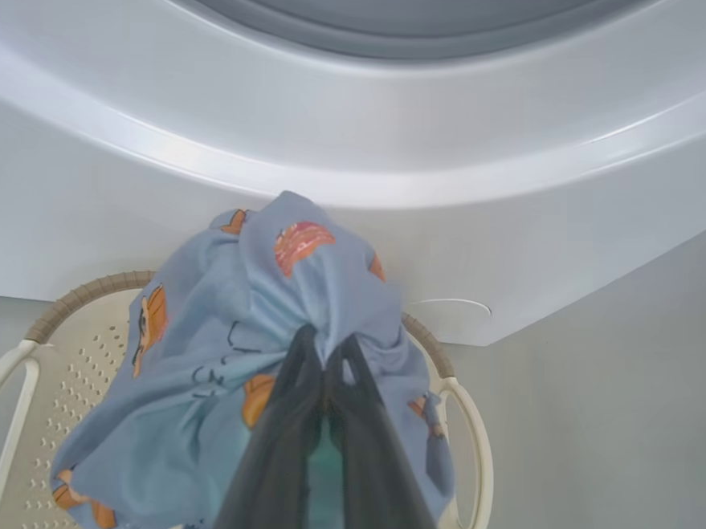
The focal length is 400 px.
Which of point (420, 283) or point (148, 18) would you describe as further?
point (420, 283)

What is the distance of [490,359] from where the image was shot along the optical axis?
0.490m

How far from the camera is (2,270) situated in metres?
0.251

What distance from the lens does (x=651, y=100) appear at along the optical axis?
18.5cm

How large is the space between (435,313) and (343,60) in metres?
0.251

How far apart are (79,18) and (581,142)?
0.229 meters

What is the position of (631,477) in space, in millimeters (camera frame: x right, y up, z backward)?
(335, -256, -475)

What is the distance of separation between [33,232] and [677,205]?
14.99 inches

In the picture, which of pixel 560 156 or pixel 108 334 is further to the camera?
pixel 108 334

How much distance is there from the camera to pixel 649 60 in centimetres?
17.1

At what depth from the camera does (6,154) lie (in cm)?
17.1

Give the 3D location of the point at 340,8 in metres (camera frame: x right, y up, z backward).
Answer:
(-0.004, 0.097, -0.148)

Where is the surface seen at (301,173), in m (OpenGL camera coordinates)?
(-0.028, 0.049, -0.214)

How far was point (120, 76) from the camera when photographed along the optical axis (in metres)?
0.158

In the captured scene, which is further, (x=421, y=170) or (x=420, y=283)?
(x=420, y=283)

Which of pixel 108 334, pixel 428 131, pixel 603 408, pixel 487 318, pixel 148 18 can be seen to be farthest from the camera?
pixel 603 408

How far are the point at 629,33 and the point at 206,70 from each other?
0.176m

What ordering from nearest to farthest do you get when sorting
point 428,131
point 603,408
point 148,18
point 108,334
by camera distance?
point 148,18 → point 428,131 → point 108,334 → point 603,408

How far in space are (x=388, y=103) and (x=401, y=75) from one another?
0.59 inches

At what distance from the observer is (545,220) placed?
24.5 cm

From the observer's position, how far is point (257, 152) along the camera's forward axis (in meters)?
0.201

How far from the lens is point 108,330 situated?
0.276 meters

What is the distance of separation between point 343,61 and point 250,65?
39 mm
